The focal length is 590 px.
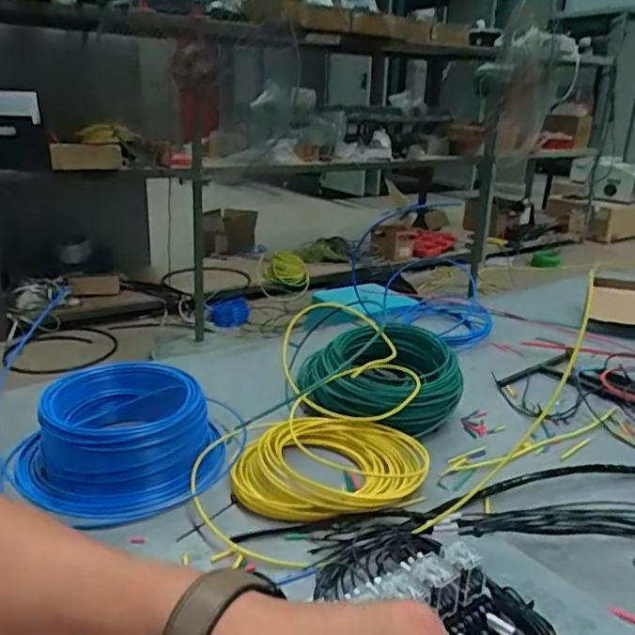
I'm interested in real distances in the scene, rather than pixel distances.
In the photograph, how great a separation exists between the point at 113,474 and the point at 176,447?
6.6 cm

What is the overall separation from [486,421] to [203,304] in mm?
2055

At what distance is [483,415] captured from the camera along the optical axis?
0.78 m

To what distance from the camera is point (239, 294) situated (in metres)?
2.88

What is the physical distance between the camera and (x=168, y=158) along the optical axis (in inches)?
103.39

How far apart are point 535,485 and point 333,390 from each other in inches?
9.56

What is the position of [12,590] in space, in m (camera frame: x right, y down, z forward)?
(-0.141, 0.127, 0.274)

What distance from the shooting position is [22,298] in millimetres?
2244

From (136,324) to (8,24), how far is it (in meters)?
1.19

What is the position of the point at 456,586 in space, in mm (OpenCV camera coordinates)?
(98, 189, 417)

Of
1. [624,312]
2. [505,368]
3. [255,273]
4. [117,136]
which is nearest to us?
[505,368]

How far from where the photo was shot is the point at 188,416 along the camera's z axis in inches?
24.83

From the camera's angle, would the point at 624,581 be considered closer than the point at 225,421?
Yes

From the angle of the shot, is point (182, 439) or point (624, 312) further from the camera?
point (624, 312)

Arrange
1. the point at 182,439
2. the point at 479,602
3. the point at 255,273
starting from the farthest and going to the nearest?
the point at 255,273
the point at 182,439
the point at 479,602

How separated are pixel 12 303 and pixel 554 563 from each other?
2.20 meters

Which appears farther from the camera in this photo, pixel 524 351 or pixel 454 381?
pixel 524 351

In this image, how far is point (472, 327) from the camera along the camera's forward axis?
105.6 centimetres

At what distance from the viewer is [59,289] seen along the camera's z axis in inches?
90.93

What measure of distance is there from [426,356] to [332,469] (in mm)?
245

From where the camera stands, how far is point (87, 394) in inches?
26.60

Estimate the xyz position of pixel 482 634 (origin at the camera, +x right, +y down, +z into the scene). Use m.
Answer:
(0.115, 0.222, 0.414)

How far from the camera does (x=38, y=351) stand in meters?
2.20
